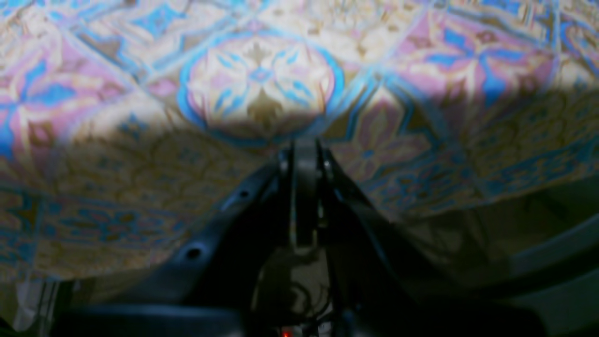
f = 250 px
I want to know how far the surface at (251, 31) is from the camera. No need to be exact.
The depth is 16 cm.
camera to the surface at (413, 104) distance pls
No need to be exact.
Its depth is about 15 cm.
How far off is the surface at (92, 120) from whoever took this picture? No need to be exact.
13 cm from the camera.
Let me know the depth of the surface at (187, 108). No need to be exact.
It's 14 cm away.
What is the depth value of the surface at (355, 69)? No need to be exact.
Roughly 15 cm from the viewpoint.
Looking at this photo, what's the depth of the surface at (173, 146)? No need to be exact.
Maybe 14 cm.
What's the 3D distance the surface at (92, 120) to the surface at (355, 69)? No need to be exact.
Straight line: 15 cm.
Estimate the camera's range to the surface at (348, 28). No need to be exact.
17 cm.
